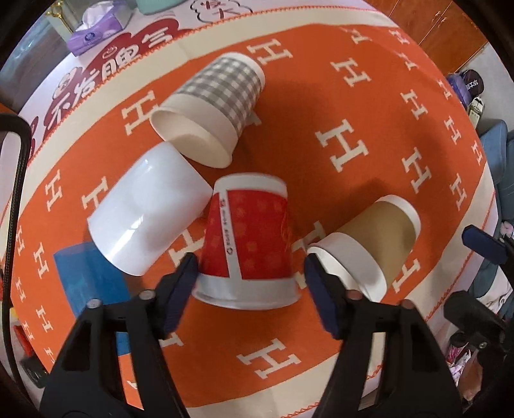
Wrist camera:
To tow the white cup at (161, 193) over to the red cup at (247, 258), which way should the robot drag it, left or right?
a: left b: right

b

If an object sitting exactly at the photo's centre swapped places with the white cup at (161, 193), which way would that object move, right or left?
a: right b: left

b

